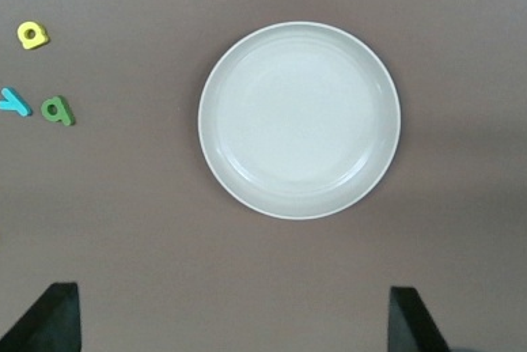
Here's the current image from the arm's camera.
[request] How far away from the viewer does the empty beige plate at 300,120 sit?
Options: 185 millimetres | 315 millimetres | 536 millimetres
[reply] 536 millimetres
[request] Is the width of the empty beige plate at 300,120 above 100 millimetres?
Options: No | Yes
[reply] Yes
